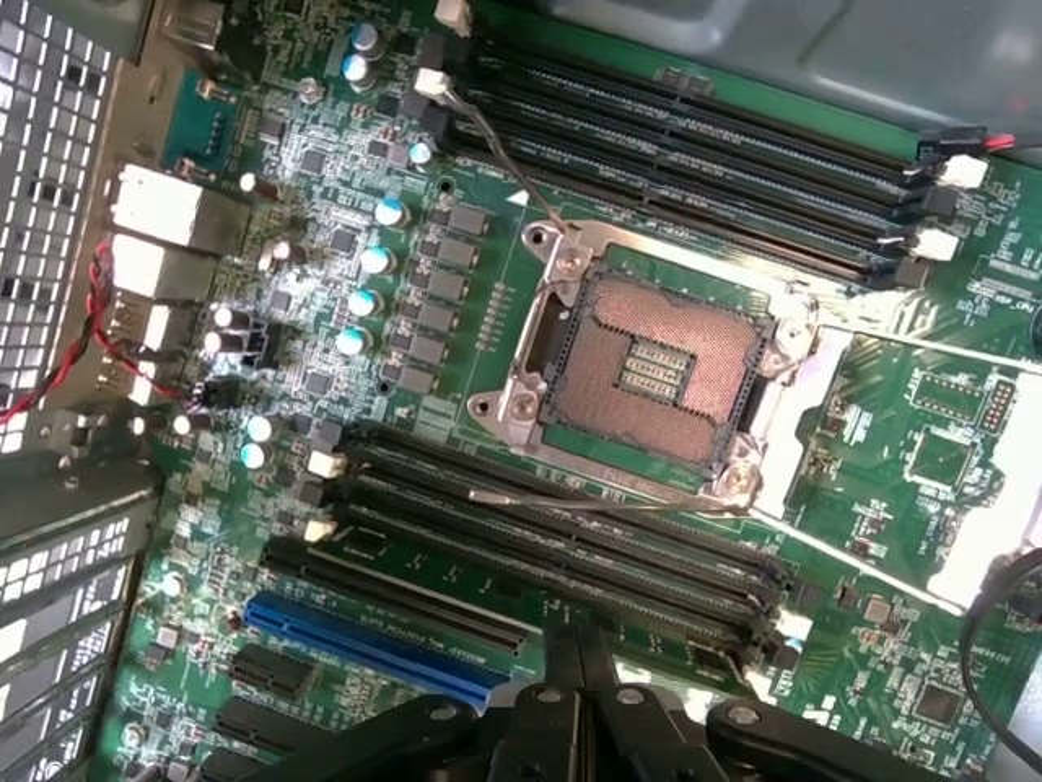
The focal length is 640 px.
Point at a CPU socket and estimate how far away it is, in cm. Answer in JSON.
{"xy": [660, 367], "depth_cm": 20.0}
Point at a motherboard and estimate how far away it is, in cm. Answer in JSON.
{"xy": [710, 414], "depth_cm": 19.9}
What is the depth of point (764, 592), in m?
0.199
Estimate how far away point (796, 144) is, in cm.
18.8
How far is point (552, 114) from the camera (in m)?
0.193
